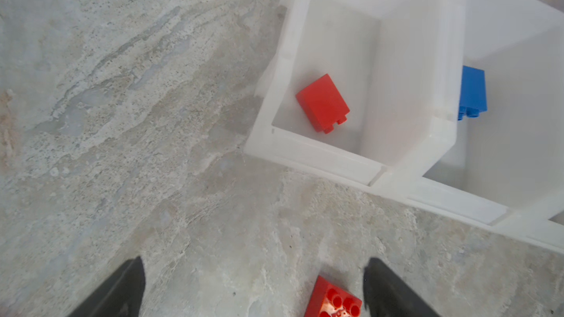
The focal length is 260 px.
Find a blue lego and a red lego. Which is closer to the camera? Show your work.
Blue lego: pixel (472, 108), depth ≈ 24.6 cm
Red lego: pixel (333, 308), depth ≈ 20.2 cm
Compare the depths: 20.2 < 24.6
Answer: red lego
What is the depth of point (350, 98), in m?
0.256
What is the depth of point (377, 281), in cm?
8.4
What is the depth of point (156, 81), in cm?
22.3
